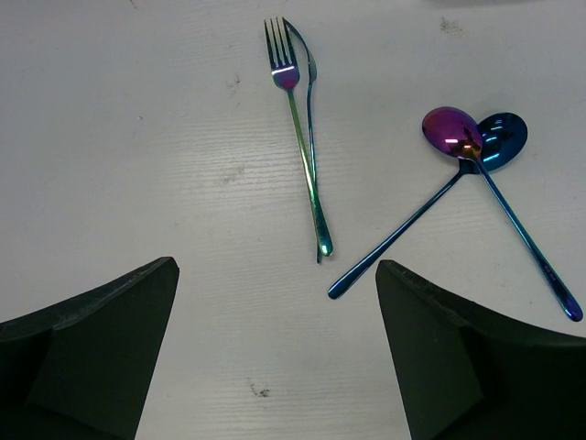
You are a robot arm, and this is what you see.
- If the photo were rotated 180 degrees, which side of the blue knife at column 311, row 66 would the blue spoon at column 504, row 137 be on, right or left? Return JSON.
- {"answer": "left"}
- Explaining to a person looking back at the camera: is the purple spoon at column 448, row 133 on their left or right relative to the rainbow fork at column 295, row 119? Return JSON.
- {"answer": "left"}
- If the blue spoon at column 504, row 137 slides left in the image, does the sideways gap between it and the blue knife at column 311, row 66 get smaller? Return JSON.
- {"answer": "yes"}
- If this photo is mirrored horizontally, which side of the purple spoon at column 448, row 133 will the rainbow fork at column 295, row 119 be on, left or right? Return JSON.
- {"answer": "right"}
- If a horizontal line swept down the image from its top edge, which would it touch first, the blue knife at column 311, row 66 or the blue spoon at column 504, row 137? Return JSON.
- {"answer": "the blue knife"}
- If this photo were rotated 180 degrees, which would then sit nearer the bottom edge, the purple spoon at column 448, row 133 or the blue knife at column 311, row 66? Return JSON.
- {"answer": "the blue knife"}
